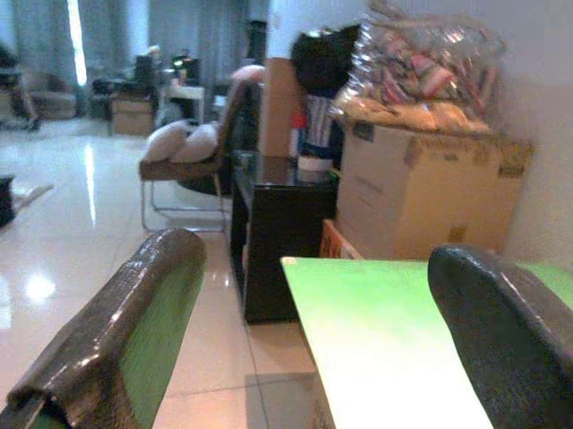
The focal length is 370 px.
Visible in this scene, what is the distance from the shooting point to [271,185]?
3.536 feet

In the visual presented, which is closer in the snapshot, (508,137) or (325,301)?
(325,301)

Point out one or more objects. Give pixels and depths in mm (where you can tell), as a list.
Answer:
- black cabinet [269,224]
- big cardboard box [420,191]: 764 mm

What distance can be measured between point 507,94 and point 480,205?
0.302 metres

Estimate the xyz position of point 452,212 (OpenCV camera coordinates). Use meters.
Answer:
(0.360, -0.006, 0.808)

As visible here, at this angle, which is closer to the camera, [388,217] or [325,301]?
[325,301]

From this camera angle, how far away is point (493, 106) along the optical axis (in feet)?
3.005

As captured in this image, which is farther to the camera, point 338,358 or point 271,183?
point 271,183

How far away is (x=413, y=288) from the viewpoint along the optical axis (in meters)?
0.627

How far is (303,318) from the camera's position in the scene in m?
0.505

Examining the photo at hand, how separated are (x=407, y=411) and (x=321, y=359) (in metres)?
0.107

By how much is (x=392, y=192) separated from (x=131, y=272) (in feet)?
2.577

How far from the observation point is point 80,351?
5.7cm

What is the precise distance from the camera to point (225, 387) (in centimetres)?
99.6

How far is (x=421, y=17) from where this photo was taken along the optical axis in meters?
0.820

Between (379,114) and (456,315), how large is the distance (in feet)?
2.776

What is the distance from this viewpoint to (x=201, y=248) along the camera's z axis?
0.099 m

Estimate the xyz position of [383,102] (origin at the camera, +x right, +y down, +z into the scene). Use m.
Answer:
(0.222, -0.271, 0.870)
